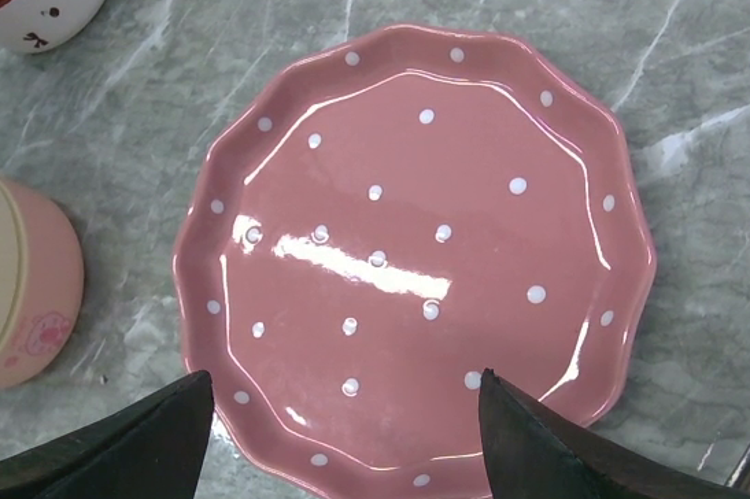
(1) how far forward along the tool axis is the pink dotted plate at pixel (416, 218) relative to the finger tips
(Unit: millimetres) Number only.
Solution: 95
(2) what sideways move puts the gripper in line with the pink dotted plate (millimetres)?
Solution: 27 to the right
